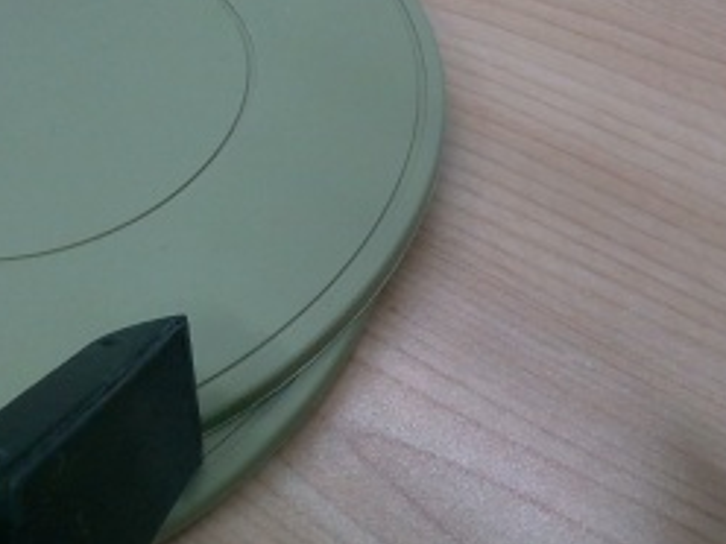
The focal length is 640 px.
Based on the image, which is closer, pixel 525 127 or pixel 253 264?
pixel 253 264

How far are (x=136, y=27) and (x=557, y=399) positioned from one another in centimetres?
10.5

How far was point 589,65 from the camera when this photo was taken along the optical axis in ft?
0.492

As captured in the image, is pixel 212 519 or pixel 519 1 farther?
pixel 519 1

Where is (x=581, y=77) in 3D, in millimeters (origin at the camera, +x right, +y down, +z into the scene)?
(52, -46, 148)

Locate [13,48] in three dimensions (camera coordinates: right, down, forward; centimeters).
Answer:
(-6.3, -4.1, 12.6)

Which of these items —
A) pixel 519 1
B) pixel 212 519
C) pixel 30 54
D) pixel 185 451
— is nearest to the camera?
pixel 185 451

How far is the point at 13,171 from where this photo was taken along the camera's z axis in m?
0.110

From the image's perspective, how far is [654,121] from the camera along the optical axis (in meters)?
0.140

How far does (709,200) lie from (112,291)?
116 mm

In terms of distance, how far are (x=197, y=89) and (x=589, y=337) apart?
84mm

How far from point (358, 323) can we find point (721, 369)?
68 mm

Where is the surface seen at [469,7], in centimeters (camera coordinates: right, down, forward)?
(2.8, -6.7, 16.2)

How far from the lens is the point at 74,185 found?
10.7 centimetres

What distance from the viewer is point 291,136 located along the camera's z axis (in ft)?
0.359

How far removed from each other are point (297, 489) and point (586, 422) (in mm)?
51

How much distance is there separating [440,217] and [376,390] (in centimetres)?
3.9

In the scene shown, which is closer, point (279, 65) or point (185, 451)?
point (185, 451)

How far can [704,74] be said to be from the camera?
0.481 feet

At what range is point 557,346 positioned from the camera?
0.115m

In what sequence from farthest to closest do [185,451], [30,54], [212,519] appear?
1. [30,54]
2. [212,519]
3. [185,451]

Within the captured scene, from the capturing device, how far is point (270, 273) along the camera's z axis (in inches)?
3.83

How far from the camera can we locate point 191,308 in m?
0.095
